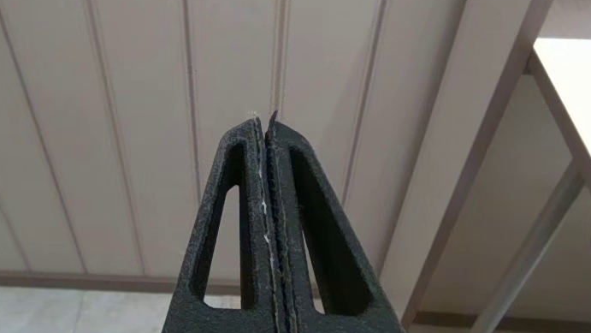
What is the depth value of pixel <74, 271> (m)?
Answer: 1.055 metres.
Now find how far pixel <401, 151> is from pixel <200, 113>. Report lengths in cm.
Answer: 30.2 centimetres.
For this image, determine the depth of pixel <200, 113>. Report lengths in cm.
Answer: 78.5 centimetres.
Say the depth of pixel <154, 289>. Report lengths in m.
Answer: 1.088 metres.
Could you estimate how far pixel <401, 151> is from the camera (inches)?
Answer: 33.6 inches.
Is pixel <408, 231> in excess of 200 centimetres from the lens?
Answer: No.
